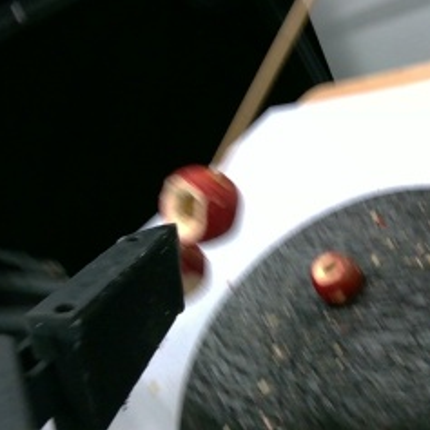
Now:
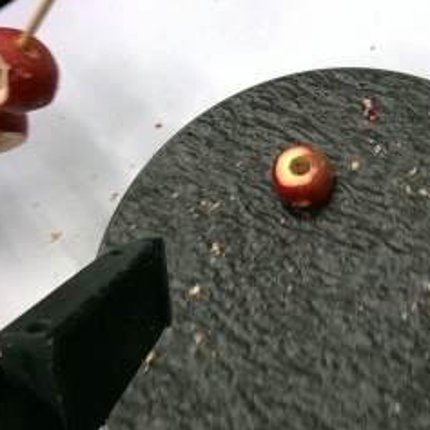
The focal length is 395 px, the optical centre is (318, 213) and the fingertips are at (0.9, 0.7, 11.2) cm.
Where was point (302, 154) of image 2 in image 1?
[329, 257]
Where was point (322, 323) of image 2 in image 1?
[370, 383]
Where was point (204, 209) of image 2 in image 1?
[266, 324]
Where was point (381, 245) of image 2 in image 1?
[407, 308]
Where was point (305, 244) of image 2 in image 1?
[347, 327]
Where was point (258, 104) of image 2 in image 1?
[296, 243]
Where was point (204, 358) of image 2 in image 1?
out of view
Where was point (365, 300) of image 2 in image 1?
[402, 352]
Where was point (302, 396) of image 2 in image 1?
out of view
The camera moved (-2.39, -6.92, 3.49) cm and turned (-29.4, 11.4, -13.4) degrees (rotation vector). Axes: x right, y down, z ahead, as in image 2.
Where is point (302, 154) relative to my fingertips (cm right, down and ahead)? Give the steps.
In image 1: (329, 257)
Lens distortion: small
Without the rotation = (329, 257) rotated by (29.4, -11.4, 13.4) degrees = (261, 37)
Shift in y = 37 - 154 = -117 px
Pixels from centre = 37 - 213 = -176 px
Depth = (focal length × move down - pixels from centre × move ahead) / shift = (395 × (-6.92) - (-176) × 3.49) / (-117) = (-2733.4 - (-614.24)) / (-117) = -2119.16 / (-117) = 18.1 cm
Right of the camera = (x - centre x) × depth / focal length = (302 - 318) × 18.1 / 395 = -0.7 cm
Down from the camera = (y - centre y) × depth / focal length = (154 - 213) × 18.1 / 395 = -2.7 cm
Offset = (right, down, depth) - fingertips = (-0.7, -2.7, 18.1) - (0.9, 0.7, 11.2) = (-1.6, -3.4, 6.9) cm
Is that point where the fingertips would close? no
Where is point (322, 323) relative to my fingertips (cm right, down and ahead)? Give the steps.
In image 1: (370, 383)
Lens distortion: small
Without the rotation = (370, 383) rotated by (29.4, -11.4, 13.4) degrees = (274, 170)
Shift in y = 170 - 323 = -153 px
Pixels from centre = 170 - 213 = -43 px
Depth = (focal length × move down - pixels from centre × move ahead) / shift = (395 × (-6.92) - (-43) × 3.49) / (-153) = (-2733.4 - (-150.07)) / (-153) = -2583.33 / (-153) = 16.9 cm
Right of the camera = (x - centre x) × depth / focal length = (322 - 318) × 16.9 / 395 = 0.2 cm
Down from the camera = (y - centre y) × depth / focal length = (323 - 213) × 16.9 / 395 = 4.7 cm
Offset = (right, down, depth) - fingertips = (0.2, 4.7, 16.9) - (0.9, 0.7, 11.2) = (-0.7, 4.0, 5.7) cm
Is that point where the fingertips would close? no
